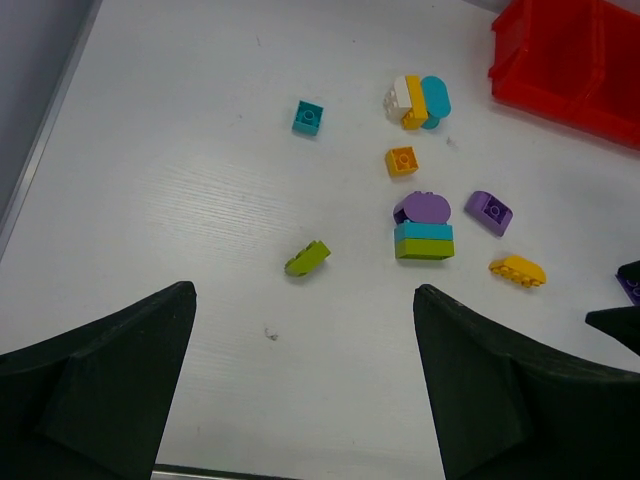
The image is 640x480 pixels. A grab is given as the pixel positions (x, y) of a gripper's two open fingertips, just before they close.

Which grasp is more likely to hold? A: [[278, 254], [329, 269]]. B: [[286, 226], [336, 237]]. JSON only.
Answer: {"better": "A", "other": "misses"}

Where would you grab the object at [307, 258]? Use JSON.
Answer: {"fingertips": [[291, 247], [317, 277]]}

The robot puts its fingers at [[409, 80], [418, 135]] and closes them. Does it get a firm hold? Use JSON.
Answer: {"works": true}

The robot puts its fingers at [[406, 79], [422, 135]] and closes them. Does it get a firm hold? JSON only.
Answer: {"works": true}

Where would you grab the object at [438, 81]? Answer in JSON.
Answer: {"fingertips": [[384, 113], [445, 123]]}

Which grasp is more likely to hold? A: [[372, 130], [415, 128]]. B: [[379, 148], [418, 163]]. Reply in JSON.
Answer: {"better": "B", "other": "misses"}

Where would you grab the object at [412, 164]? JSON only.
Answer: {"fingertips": [[381, 144], [415, 185]]}

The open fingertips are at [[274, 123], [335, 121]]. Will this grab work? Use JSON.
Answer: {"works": true}

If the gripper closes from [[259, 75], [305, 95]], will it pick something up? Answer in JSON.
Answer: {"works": false, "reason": "misses"}

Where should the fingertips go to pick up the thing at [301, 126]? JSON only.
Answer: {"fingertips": [[286, 115], [326, 128]]}

